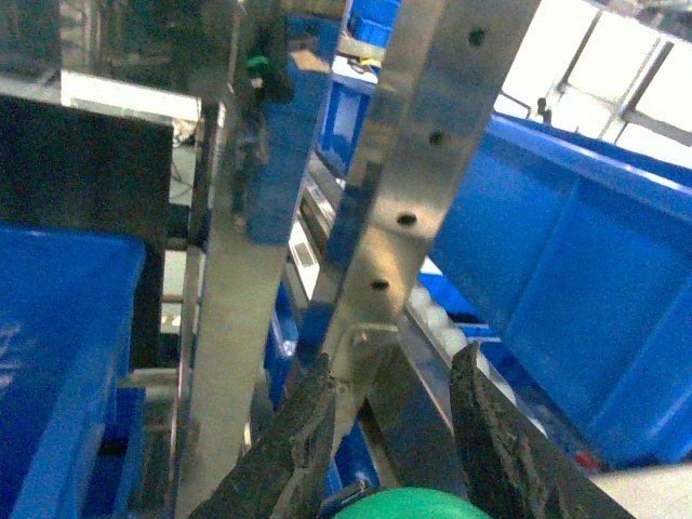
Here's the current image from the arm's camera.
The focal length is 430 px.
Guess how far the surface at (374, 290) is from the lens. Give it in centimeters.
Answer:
roughly 27.2 centimeters
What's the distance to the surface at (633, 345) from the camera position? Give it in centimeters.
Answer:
roughly 25.4 centimeters
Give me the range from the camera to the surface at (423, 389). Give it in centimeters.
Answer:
roughly 27.3 centimeters
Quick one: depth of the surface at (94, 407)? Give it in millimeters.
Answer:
roughly 260 millimeters
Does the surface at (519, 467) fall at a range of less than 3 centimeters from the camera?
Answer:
no
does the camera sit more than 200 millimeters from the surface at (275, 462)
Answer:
no
